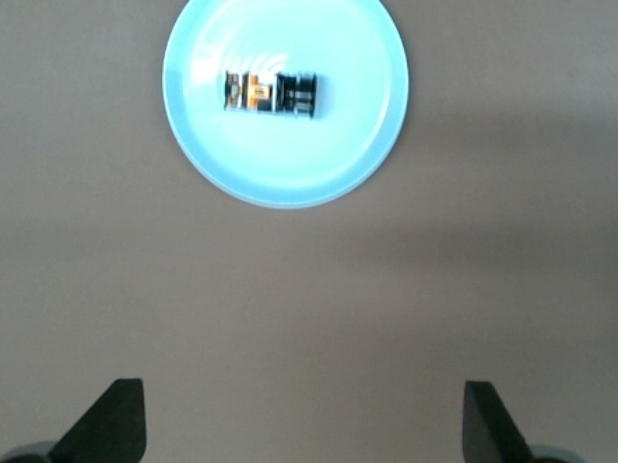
Work out how far the plate at pixel 362,143 is from the camera's viewpoint.
a. 8 inches
b. 17 inches
b. 17 inches

What's the camera's distance to the switch at pixel 270,94?
a. 28 inches
b. 15 inches
c. 9 inches
d. 5 inches
b. 15 inches

What's the depth of the point at 263,290 in this frame?
a. 4 inches
b. 18 inches
c. 38 inches
d. 9 inches
b. 18 inches

